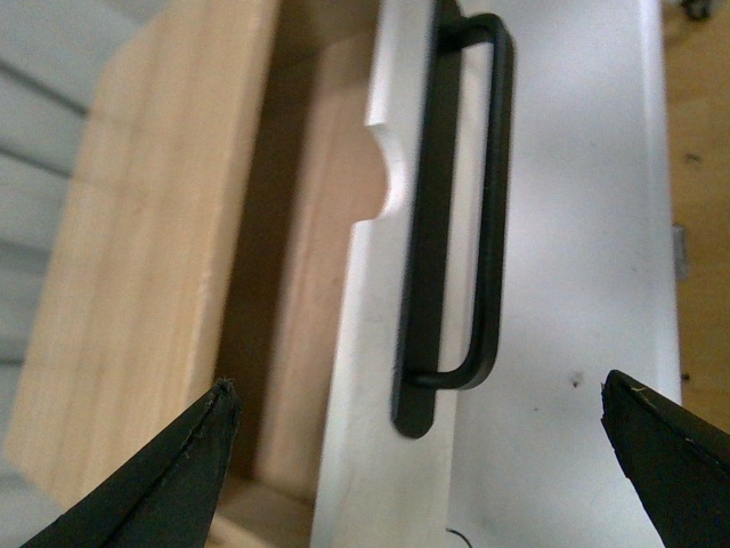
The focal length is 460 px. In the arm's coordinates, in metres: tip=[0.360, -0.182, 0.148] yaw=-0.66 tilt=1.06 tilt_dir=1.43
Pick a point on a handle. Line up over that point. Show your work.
Handle: pixel (491, 194)
Where the gripper would land: (450, 384)
Error right in the image ≈ -0.006 m, after correcting for the viewing angle (in raw pixels, the point is right of the landing spot)
Error up in the image ≈ 0.078 m
Image right, in the arm's axes = (cos(yaw), sin(yaw)) = (cos(-0.66), sin(-0.66)) = (0.790, -0.613)
Image up, in the arm's axes = (-sin(yaw), cos(yaw)) = (0.613, 0.790)
Move = error right × image right + error up × image up = -0.006 × (0.790, -0.613) + 0.078 × (0.613, 0.790) = (0.043, 0.065) m
New position = tip + move = (0.360, -0.182) + (0.043, 0.065) = (0.403, -0.117) m
Distance to move = √(0.043² + 0.065²) = 0.078 m
Lined up before the move (within 0.02 m)? 0.078 ≥ 0.02, so no
